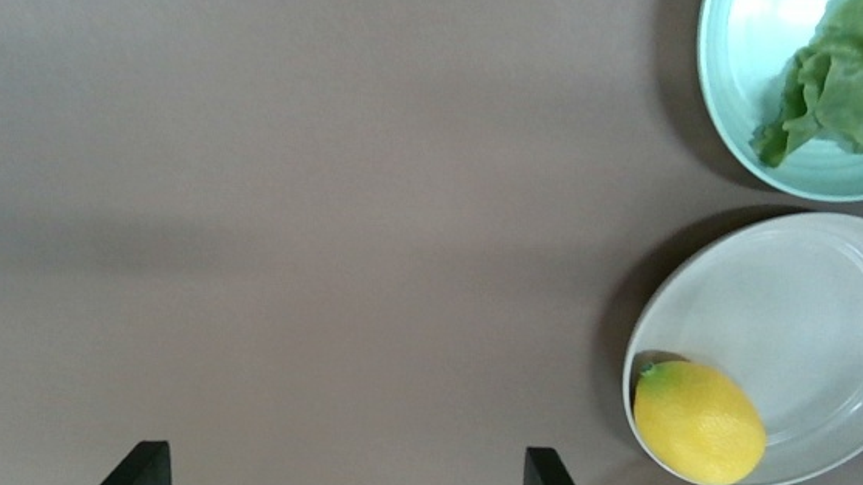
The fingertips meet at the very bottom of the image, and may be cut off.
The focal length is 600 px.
Which is nearer to the fingertips of the gripper, the mint green plate seen at (746, 17) or the lemon?
lemon
Tell me how far the end effector's fingertips are from the lettuce. Use cm. Number only.
33.5
Tell me whether the jaws would still fall short of the beige-pink plate seen at (807, 319) once pushed 47 cm along their axis.
no
Quick one: lateral offset from the jaws to the beige-pink plate seen at (807, 319), in cm?
28.1 right
